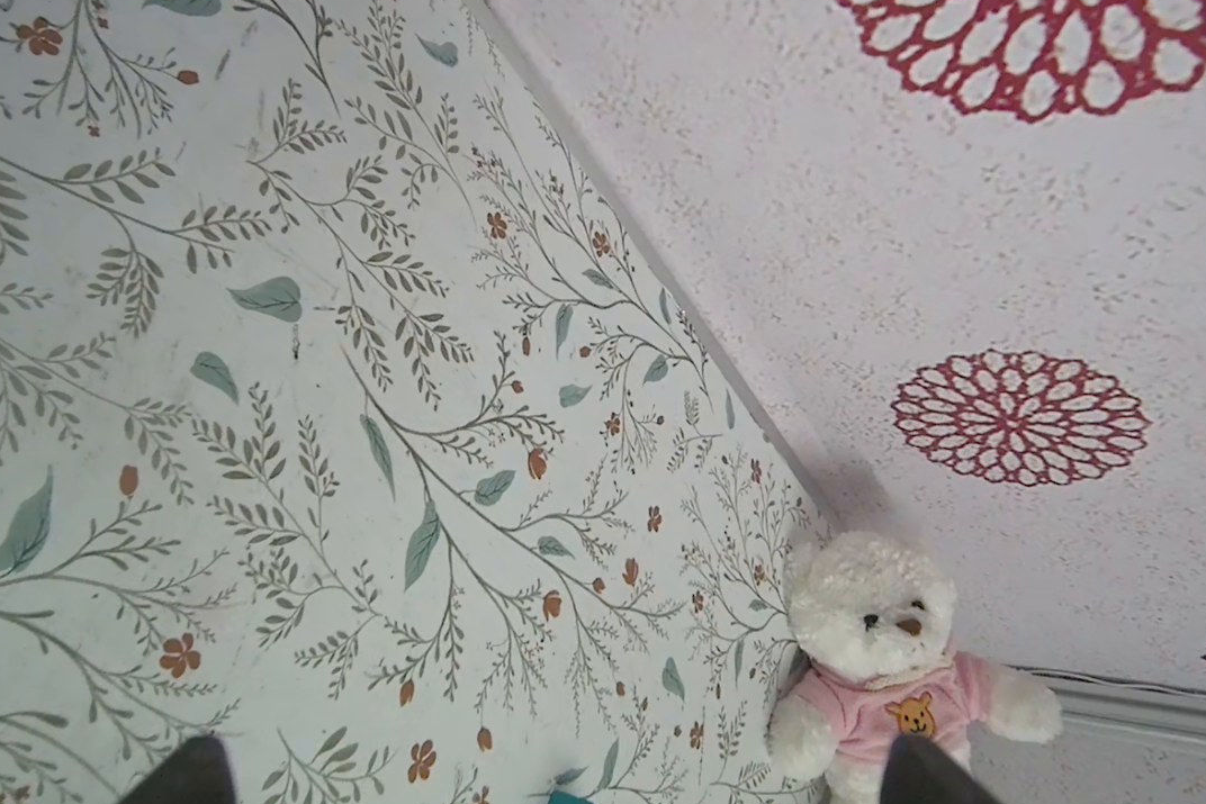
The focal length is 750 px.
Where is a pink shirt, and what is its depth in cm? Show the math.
Position in the image: (930, 705)
Opposite edges: (829, 718), (989, 702)
Size in pixels = √((989 - 829)² + (718 - 702)²) = 161 px
Physical size ≈ 13.0 cm
Depth = focal length · physical size / size in pixels = 750 · 13.0 / 161 = 60.6 cm
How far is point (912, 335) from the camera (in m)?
0.562
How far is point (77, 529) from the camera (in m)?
0.266
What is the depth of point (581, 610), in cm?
44.6
